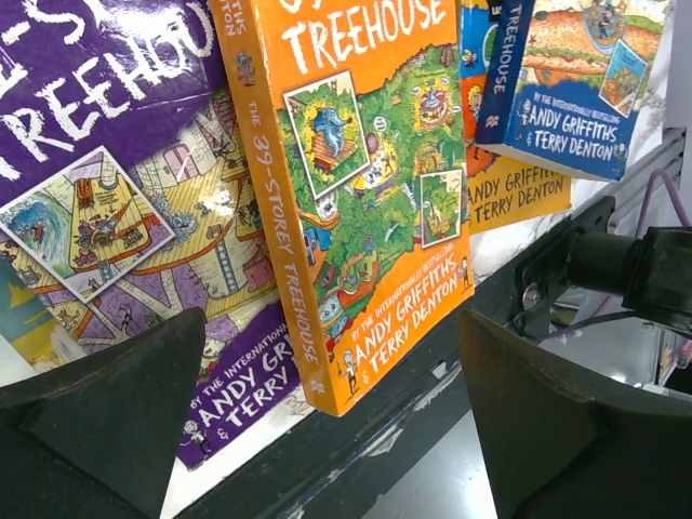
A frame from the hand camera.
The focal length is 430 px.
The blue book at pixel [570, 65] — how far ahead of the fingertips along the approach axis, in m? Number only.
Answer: 0.171
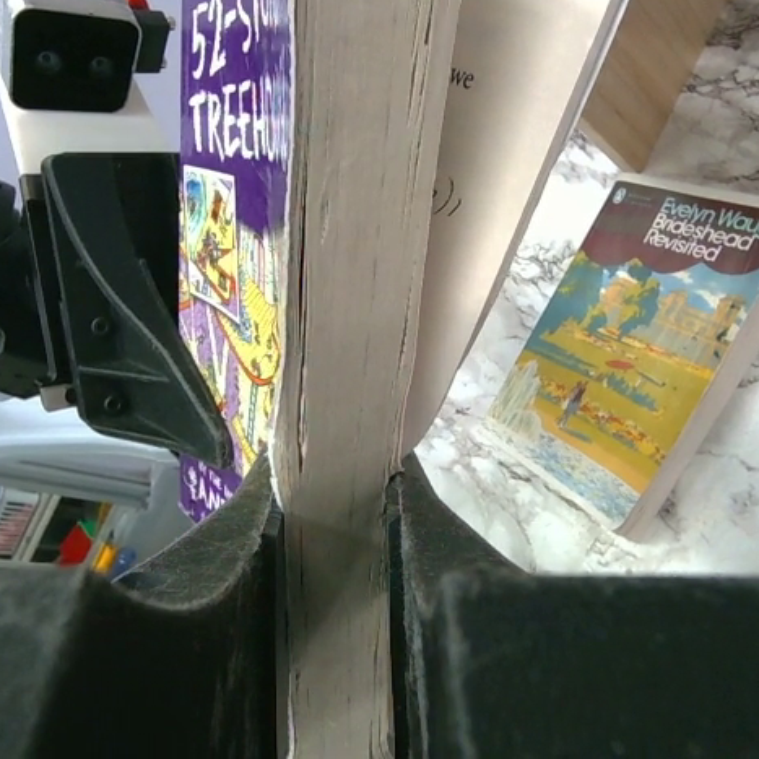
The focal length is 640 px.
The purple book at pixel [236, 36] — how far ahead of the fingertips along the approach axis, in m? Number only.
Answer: 0.058
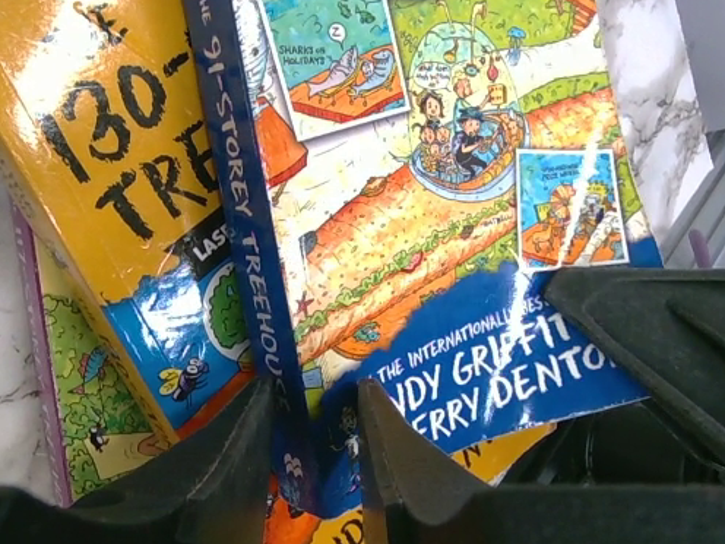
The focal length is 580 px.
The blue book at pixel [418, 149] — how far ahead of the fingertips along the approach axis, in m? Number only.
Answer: 0.050
